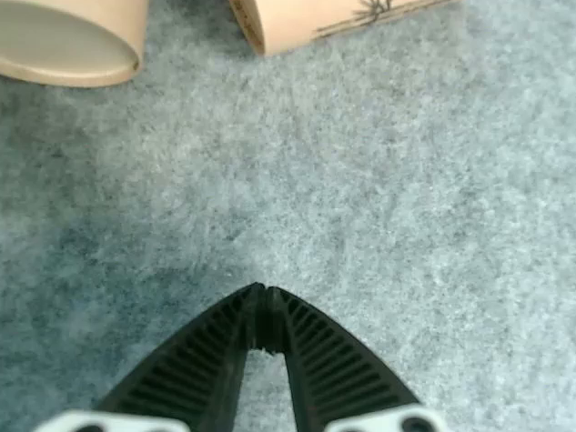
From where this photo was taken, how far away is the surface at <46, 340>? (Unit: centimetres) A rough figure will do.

14 cm

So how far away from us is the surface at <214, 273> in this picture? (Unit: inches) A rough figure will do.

5 in

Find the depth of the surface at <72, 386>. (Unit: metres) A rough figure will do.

0.13 m

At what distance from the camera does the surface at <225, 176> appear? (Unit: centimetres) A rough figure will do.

14 cm

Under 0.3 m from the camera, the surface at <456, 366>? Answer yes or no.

yes

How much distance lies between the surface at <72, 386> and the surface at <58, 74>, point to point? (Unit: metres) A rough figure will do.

0.10 m

